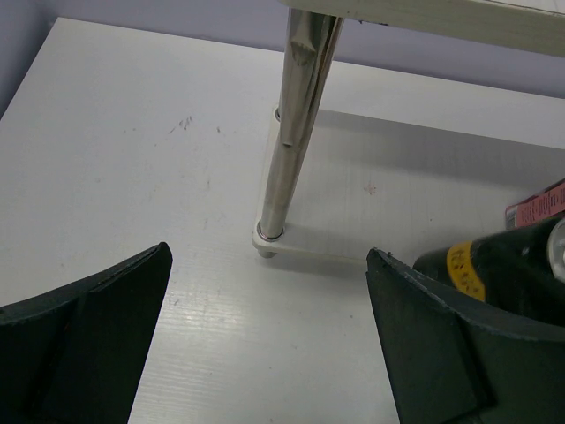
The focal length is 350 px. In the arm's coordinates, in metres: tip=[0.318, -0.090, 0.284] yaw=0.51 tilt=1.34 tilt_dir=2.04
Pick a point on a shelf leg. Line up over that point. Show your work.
Shelf leg: at (312, 33)
Going straight down, the gripper lands at: (245, 333)
Gap right in the image ≈ 0.013 m
Gap up in the image ≈ 0.083 m
Image right, in the arm's axes = (cos(yaw), sin(yaw)) = (cos(0.51), sin(0.51)) = (0.873, 0.488)
Image up, in the arm's axes = (-sin(yaw), cos(yaw)) = (-0.488, 0.873)
Move = gap right * image right + gap up * image up = 0.013 * (0.873, 0.488) + 0.083 * (-0.488, 0.873) = (-0.029, 0.079) m
Goal = tip + move = (0.318, -0.090) + (-0.029, 0.079) = (0.289, -0.011) m
Length of the move = sqrt((-0.029)^2 + 0.079^2) = 0.084 m
Lined up already (within 0.02 m)? 0.084 >= 0.02, so no
